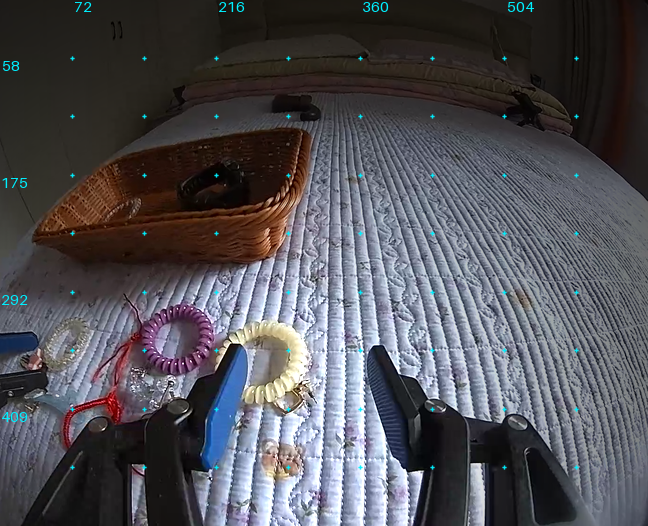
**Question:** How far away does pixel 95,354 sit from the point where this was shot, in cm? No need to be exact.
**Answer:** Roughly 16 centimeters.

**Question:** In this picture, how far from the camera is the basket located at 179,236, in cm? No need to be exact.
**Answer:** Roughly 18 centimeters.

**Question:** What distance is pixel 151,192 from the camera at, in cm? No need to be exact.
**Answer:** Roughly 32 centimeters.

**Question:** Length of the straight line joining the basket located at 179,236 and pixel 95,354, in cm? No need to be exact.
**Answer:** Roughly 11 centimeters.

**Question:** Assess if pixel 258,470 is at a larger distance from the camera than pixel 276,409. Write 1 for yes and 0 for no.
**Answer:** 0

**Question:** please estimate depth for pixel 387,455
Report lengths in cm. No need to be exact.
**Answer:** Roughly 12 centimeters.

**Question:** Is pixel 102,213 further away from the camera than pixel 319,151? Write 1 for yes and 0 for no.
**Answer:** 0

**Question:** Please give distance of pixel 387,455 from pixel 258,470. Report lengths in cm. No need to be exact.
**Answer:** Roughly 6 centimeters.

